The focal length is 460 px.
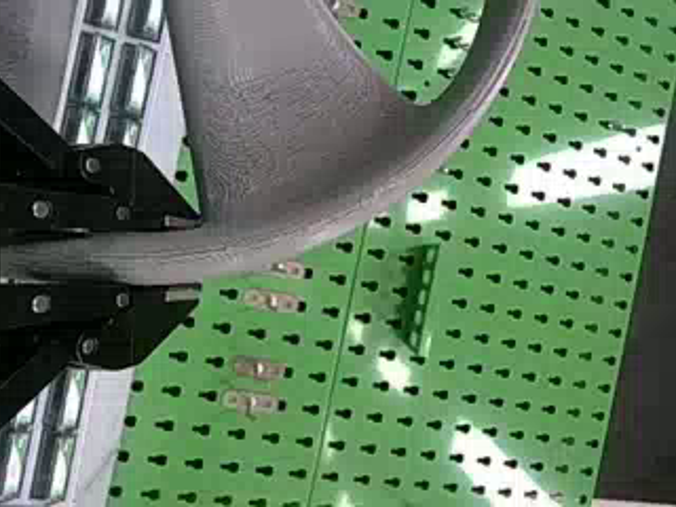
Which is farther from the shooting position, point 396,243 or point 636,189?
point 636,189

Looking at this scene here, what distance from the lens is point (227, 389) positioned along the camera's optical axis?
670 millimetres

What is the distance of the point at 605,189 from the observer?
2.425 ft

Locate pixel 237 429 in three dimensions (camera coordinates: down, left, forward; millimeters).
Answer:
(260, 146, 685)

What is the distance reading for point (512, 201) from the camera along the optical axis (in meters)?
0.719

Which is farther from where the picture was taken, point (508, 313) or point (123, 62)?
point (508, 313)

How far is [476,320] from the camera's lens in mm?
715

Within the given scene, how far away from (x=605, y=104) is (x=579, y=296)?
33.2cm

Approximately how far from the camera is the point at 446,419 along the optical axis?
28.06 inches

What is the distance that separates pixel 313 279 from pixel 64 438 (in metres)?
0.345

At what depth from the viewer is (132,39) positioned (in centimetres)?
50.4

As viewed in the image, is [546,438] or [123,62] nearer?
[123,62]

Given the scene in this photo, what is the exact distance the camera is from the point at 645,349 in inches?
32.91

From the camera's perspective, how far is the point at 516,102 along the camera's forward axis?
0.716 m

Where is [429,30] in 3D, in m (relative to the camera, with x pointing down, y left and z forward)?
(-0.345, -0.143, 0.695)

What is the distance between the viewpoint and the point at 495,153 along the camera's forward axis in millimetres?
729

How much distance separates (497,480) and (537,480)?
7.6 centimetres

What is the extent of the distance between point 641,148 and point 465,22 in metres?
0.377

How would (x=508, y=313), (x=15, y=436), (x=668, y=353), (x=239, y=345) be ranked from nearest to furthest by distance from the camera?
(x=15, y=436), (x=239, y=345), (x=508, y=313), (x=668, y=353)

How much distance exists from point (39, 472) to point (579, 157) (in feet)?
2.784

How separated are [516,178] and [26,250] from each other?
706mm

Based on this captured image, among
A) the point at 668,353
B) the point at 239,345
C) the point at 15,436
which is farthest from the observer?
the point at 668,353

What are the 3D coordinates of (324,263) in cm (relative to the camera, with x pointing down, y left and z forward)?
(1.4, 1.9, 68.4)
